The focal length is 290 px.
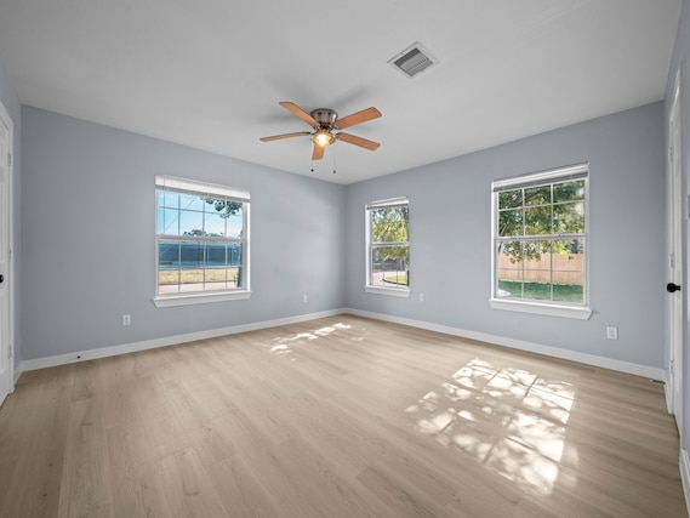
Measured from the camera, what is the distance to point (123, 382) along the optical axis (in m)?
2.55

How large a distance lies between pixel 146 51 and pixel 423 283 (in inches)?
167

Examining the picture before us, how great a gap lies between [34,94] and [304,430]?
377 centimetres

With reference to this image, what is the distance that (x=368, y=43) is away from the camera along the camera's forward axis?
2029 mm

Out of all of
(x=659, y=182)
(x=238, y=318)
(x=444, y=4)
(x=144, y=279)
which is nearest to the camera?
(x=444, y=4)

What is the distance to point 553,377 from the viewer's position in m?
2.89

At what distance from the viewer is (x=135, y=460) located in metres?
1.58

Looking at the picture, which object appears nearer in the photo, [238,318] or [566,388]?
[566,388]

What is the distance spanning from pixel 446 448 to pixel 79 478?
2019 mm

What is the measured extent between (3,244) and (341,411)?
299 centimetres

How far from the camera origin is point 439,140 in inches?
146

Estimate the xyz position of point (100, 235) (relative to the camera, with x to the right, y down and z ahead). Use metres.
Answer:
(-2.79, -0.26, 3.15)

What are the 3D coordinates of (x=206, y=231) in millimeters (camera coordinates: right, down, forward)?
(-1993, -398, 4067)

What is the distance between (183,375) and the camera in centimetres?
275

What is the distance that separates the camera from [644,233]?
9.86 feet

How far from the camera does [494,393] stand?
2548 mm

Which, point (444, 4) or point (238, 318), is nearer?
point (444, 4)

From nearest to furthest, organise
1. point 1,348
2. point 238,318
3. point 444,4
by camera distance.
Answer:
point 444,4, point 1,348, point 238,318

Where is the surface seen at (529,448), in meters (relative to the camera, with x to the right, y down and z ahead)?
(1.10, 1.14, 1.83)

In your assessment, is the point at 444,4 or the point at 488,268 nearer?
the point at 444,4

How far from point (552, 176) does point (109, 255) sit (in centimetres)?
523

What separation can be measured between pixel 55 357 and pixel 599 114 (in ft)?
20.2

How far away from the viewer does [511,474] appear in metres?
1.60
